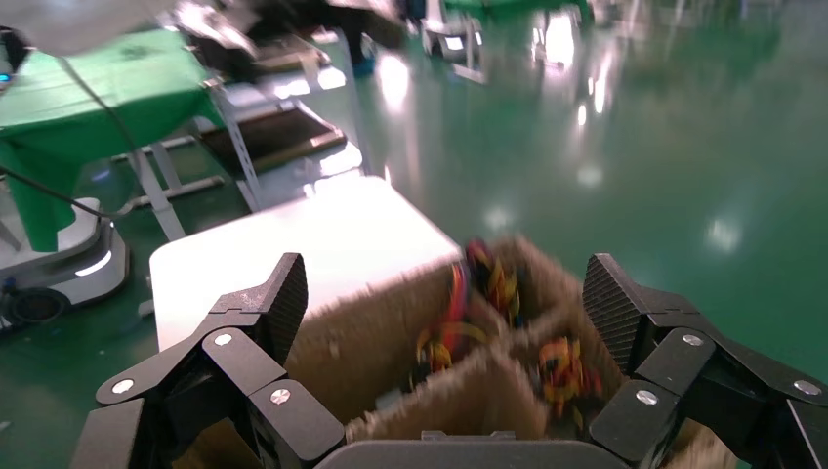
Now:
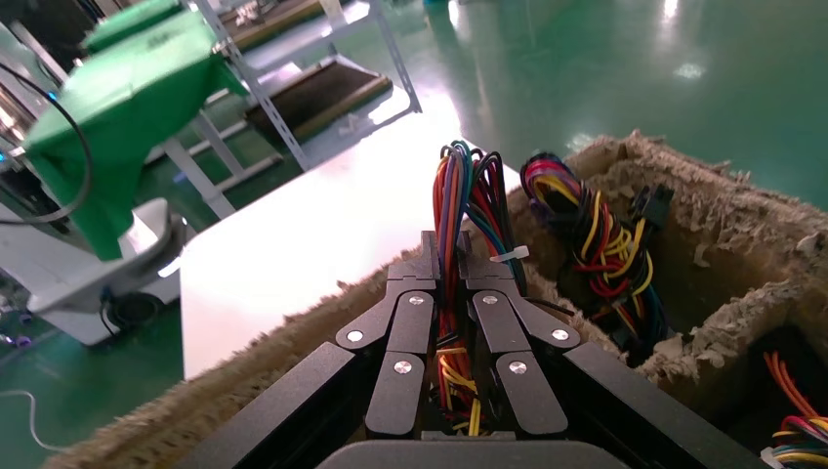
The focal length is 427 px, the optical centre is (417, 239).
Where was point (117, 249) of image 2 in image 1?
[54, 242]
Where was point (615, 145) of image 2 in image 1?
[511, 242]
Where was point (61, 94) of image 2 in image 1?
[18, 78]
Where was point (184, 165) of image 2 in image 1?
[140, 173]
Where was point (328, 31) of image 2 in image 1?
[304, 86]
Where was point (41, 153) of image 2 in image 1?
[6, 137]
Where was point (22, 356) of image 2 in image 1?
out of view
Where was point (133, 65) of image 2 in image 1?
[109, 72]
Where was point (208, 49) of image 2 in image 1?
[196, 81]
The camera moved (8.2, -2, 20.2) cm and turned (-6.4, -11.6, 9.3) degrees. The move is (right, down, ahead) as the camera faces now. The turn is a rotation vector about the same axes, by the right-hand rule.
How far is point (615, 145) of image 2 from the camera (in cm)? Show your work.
Match in image 1: (511, 242)
Lens distortion: small
Corrected for the turn = (511, 242) rotated by (6.4, 11.6, -9.3) degrees = (603, 169)
Parallax in y = 169 - 145 = 24 px
Pixels from centre = 169 - 239 = -70 px
Depth = (focal length * move down - pixels from centre * move ahead) / parallax = (427 * (-2) - (-70) * 20.2) / 24 = (-854 - (-1414)) / 24 = 560 / 24 = 23.3 cm
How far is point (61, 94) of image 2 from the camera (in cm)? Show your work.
Match in image 1: (18, 78)
Lens distortion: small
Corrected for the turn = (18, 78) rotated by (6.4, 11.6, -9.3) degrees = (124, 104)
Parallax in x = 124 - 61 = 63 px
Pixels from centre = 124 - 417 = -293 px
Depth = (focal length * move right - pixels from centre * move ahead) / parallax = (427 * 8.2 - (-293) * 20.2) / 63 = (3501.4 - (-5918.6)) / 63 = 9420 / 63 = 149.5 cm
